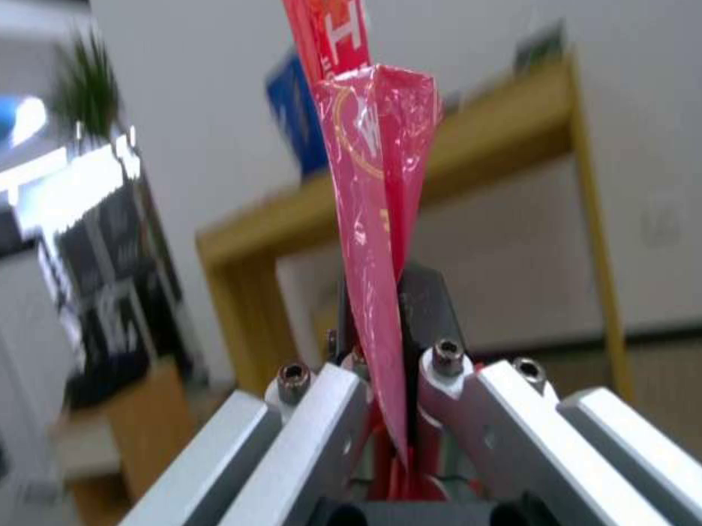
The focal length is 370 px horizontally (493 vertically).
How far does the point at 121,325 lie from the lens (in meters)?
2.244

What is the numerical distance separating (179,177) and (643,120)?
190.1 centimetres

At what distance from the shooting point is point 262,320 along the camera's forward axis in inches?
58.48

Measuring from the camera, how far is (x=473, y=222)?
1246 millimetres

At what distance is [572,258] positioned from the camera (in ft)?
3.755

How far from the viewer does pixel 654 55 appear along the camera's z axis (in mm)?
946

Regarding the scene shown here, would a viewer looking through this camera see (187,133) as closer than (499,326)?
No

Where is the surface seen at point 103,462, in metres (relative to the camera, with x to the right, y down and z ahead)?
(-0.816, 0.495, 1.192)

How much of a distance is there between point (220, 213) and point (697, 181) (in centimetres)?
178.9

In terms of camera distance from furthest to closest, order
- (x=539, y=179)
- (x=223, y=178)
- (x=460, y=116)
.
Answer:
(x=223, y=178) → (x=539, y=179) → (x=460, y=116)

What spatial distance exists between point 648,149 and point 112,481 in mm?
1927

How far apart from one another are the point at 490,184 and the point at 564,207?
22.3 cm

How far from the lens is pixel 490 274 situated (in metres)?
1.271

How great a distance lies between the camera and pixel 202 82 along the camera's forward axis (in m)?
1.646

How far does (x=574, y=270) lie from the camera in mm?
1153

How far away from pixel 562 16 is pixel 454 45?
30.1cm

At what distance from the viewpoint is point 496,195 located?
119.2cm

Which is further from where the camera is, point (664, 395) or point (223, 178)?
point (223, 178)

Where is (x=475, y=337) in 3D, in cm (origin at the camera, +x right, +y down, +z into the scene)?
(46.6, 20.8, 135.7)

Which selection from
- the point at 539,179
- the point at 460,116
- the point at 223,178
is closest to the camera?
the point at 460,116

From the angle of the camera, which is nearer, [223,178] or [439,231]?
[439,231]

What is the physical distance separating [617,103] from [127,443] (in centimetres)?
166.3

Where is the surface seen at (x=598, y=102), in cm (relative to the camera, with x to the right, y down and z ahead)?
(70.2, -34.2, 102.4)
